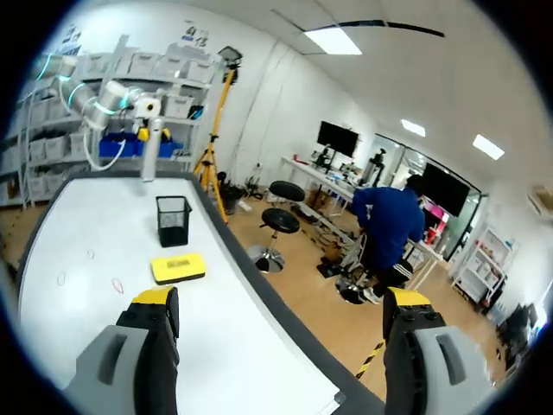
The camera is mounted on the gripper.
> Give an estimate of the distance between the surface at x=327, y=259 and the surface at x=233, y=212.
3.9 feet
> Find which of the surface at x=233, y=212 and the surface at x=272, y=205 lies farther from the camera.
the surface at x=272, y=205
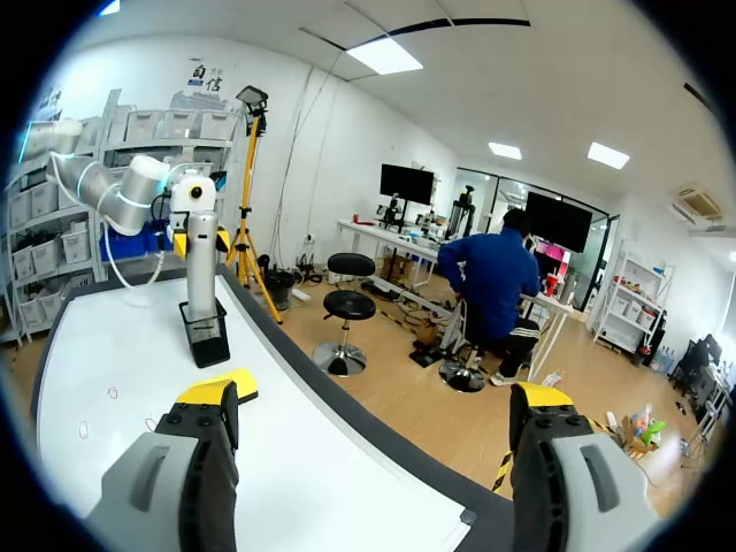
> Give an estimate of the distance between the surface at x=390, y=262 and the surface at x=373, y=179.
4.5 feet
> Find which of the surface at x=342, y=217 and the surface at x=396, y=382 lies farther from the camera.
the surface at x=342, y=217
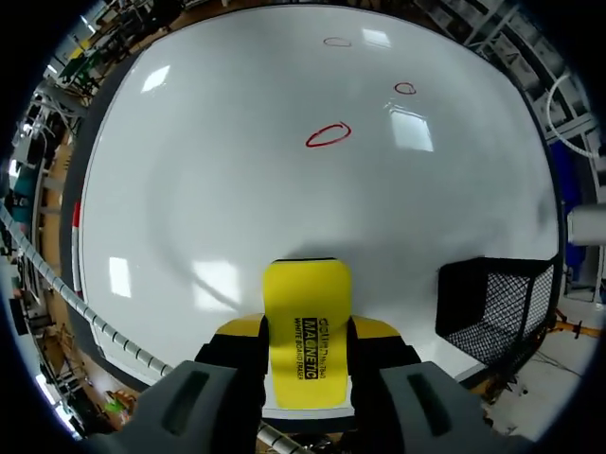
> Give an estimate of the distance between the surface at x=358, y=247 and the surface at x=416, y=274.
0.2 feet
